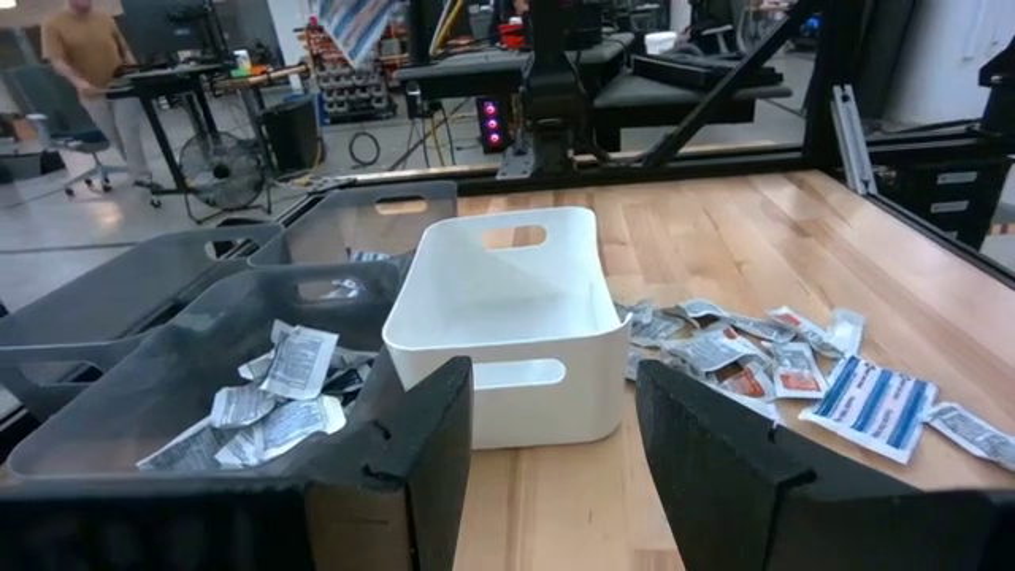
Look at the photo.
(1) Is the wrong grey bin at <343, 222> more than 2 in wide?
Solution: yes
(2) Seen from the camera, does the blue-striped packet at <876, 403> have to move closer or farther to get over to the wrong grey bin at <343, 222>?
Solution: farther
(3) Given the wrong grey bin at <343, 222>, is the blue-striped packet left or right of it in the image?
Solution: right
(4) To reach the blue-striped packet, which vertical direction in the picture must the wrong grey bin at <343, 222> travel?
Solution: down
